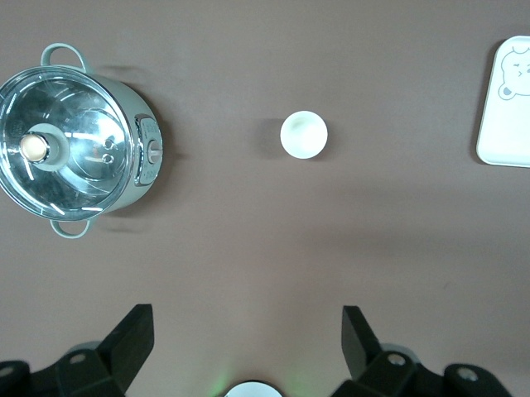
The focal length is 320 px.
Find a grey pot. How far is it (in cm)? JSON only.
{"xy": [75, 141], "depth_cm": 55.4}
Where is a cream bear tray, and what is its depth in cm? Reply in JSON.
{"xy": [507, 124], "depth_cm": 57.9}
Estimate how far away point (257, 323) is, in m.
0.687
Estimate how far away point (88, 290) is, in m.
0.694
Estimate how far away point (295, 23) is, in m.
0.573
